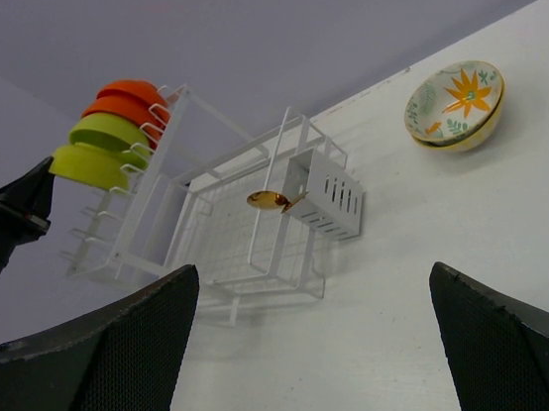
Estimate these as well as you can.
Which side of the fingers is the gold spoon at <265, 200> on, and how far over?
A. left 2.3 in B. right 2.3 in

A.

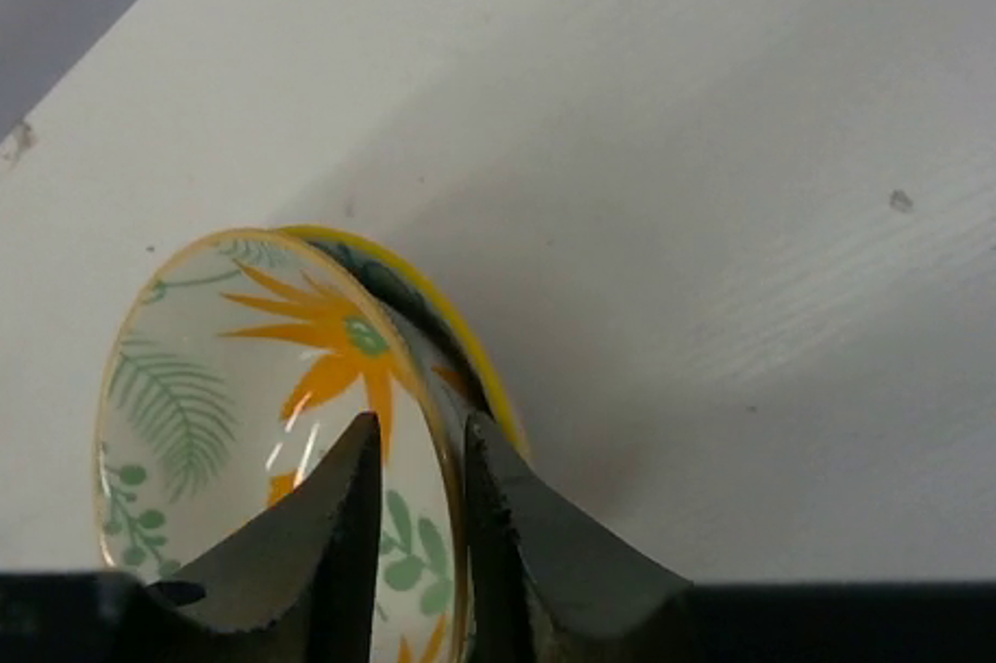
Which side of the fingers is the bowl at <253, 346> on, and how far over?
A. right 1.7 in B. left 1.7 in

B.

